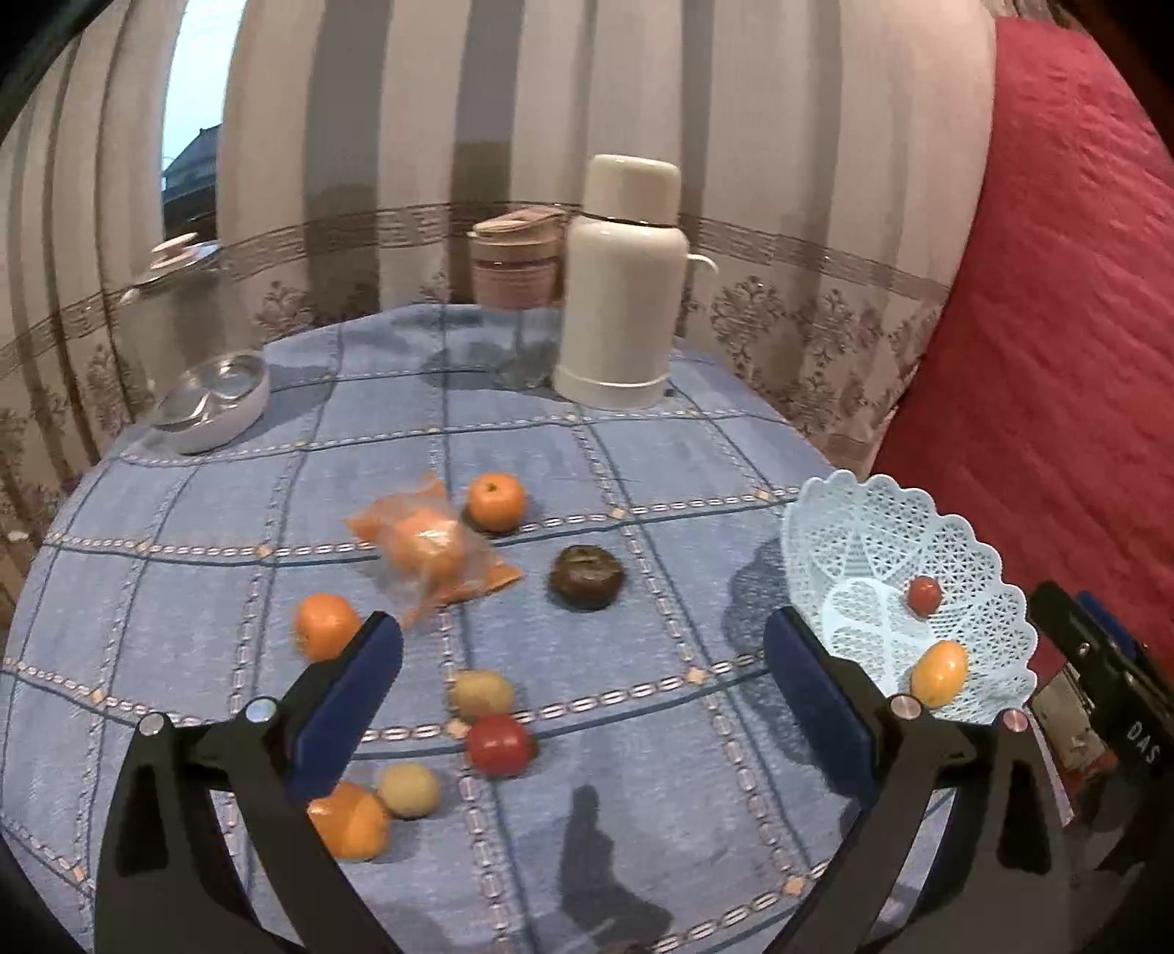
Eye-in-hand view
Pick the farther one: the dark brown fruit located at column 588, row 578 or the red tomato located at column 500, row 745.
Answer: the dark brown fruit
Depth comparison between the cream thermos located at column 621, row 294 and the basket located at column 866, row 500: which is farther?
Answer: the cream thermos
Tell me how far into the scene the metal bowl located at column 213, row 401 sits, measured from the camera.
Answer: 35.0 centimetres
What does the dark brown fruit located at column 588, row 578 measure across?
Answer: 4.2 centimetres
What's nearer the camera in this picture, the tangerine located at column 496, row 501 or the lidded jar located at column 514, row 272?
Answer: the tangerine
